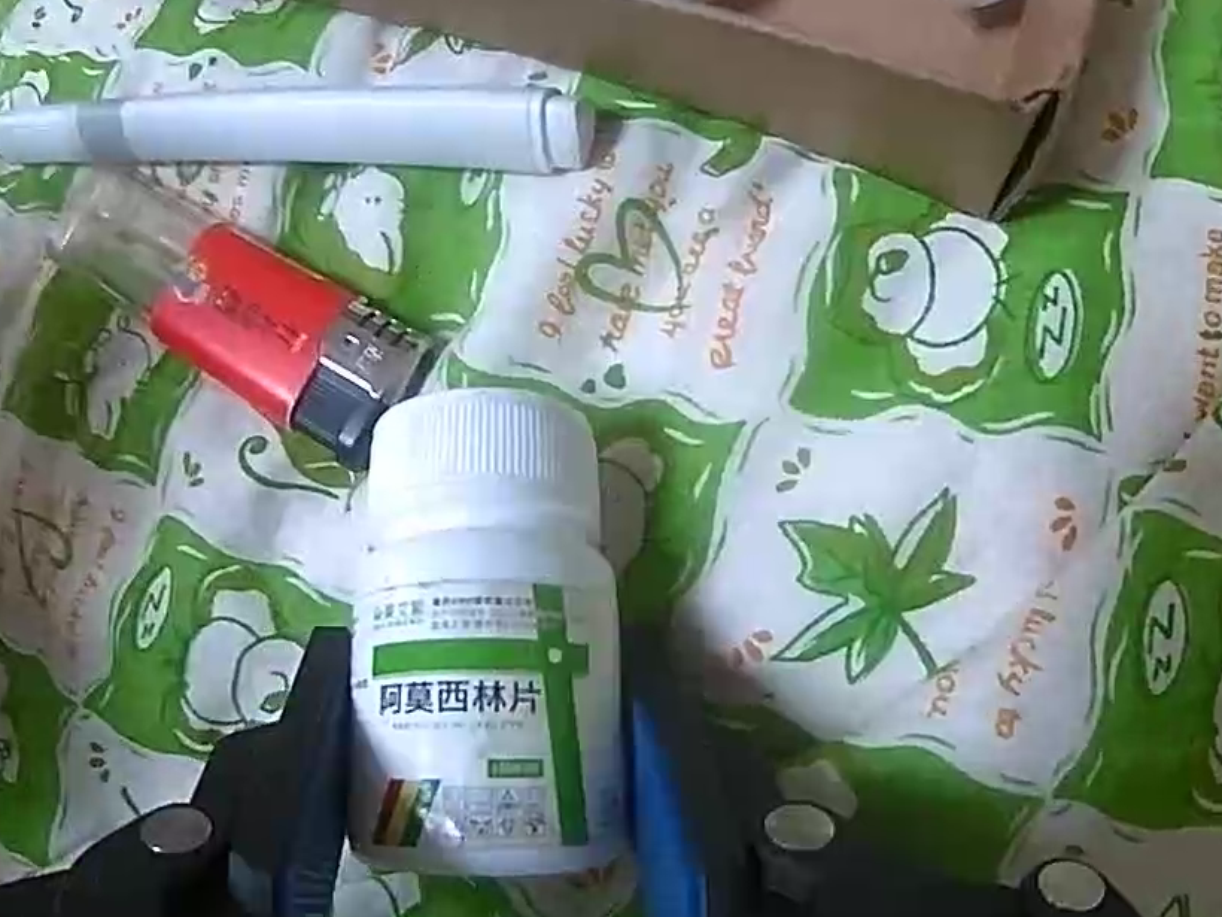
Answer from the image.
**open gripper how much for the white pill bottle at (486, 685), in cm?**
I'd say 3.0 centimetres.

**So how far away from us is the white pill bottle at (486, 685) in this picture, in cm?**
I'd say 9.5 centimetres.

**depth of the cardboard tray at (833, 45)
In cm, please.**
Somewhere near 8.9 centimetres.

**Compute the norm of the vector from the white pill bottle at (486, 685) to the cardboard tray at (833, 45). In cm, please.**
About 7.9 centimetres apart.

